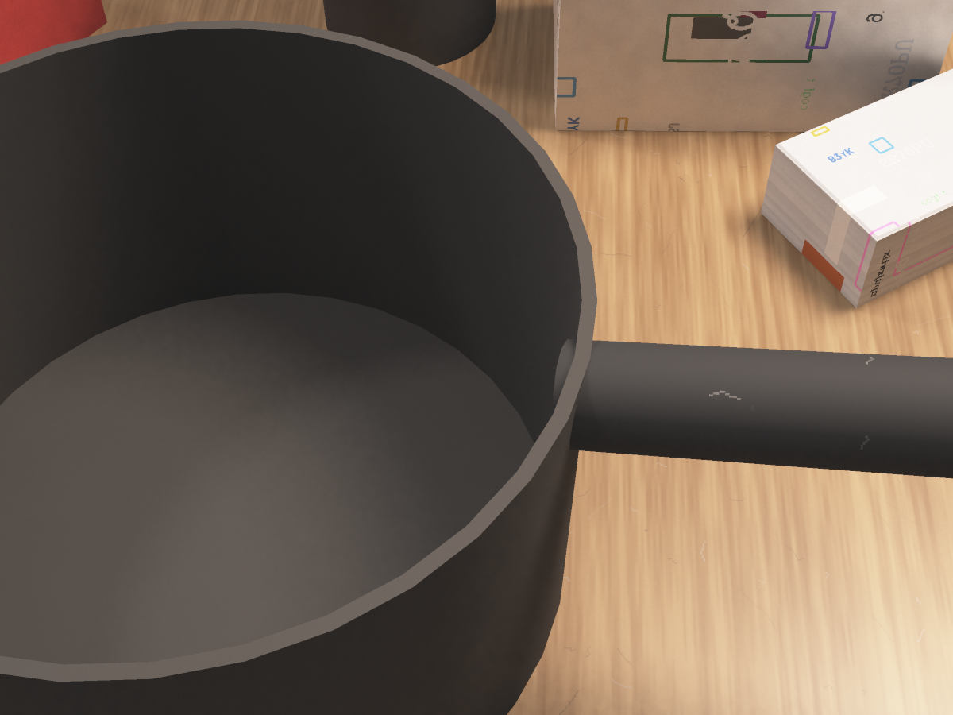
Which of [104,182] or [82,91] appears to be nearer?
[82,91]

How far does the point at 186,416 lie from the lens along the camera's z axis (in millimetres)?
362

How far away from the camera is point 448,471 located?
1.146 ft

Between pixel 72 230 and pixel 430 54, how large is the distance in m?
0.15

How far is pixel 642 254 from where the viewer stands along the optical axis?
1.319 ft

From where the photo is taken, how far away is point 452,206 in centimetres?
33.5

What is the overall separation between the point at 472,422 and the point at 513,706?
79mm

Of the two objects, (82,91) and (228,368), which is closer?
(82,91)

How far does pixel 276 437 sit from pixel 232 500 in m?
0.02

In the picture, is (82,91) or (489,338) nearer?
(82,91)

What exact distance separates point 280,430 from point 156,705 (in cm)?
14.0

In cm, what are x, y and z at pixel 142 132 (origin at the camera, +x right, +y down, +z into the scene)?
(-8.4, -5.7, 34.0)

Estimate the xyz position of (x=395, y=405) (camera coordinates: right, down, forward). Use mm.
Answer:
(-22, 13, 363)

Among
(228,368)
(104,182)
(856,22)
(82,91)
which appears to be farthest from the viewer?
(856,22)

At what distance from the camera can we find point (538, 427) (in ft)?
1.14

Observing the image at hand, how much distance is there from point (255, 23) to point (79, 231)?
7.6 centimetres

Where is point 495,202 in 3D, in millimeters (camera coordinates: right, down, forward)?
(4, -37, 318)

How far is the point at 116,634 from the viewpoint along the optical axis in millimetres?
321

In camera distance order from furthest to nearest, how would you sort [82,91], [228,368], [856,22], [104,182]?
[856,22] > [228,368] > [104,182] > [82,91]

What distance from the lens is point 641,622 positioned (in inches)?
12.82

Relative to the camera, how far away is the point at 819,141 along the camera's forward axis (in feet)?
1.28

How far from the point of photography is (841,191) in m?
0.38

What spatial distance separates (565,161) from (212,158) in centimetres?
12.4
